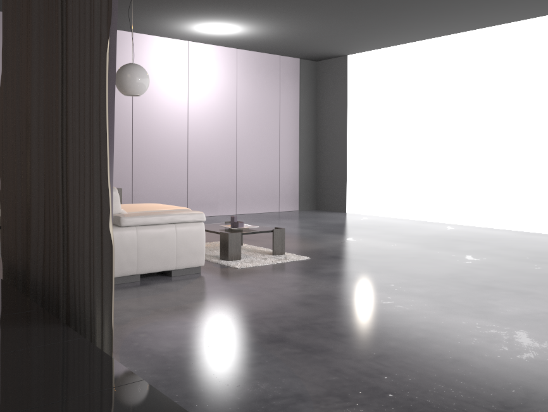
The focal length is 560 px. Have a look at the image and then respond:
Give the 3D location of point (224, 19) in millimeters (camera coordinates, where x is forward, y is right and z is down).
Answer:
(7914, -715, -2671)

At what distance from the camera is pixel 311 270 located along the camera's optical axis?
5070 millimetres

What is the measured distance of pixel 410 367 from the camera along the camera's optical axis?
271 centimetres

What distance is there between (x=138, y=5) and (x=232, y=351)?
565 centimetres

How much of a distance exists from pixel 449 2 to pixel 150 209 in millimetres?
4530

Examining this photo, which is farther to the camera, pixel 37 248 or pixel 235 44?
pixel 235 44

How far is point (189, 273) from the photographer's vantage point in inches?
191

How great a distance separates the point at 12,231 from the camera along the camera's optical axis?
11.9 ft

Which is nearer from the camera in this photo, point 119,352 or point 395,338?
point 119,352

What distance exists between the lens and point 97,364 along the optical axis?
189cm

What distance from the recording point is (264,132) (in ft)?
34.4

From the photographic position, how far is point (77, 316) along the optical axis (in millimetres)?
2643

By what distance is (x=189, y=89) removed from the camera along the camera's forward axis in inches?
371

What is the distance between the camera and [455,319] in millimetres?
3524

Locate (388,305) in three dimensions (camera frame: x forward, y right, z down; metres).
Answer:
(3.85, 0.78, 0.67)

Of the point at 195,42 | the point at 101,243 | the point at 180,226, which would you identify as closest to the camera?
the point at 101,243

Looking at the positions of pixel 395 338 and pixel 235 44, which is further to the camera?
pixel 235 44

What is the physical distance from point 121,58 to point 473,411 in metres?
7.79

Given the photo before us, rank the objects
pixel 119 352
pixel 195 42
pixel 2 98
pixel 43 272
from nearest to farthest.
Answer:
pixel 119 352 < pixel 43 272 < pixel 2 98 < pixel 195 42

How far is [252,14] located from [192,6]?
879 millimetres

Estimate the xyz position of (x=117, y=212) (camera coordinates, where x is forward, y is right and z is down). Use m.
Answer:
(4.65, -1.29, 0.05)

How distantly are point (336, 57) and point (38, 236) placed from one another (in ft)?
28.2

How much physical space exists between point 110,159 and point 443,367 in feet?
6.19
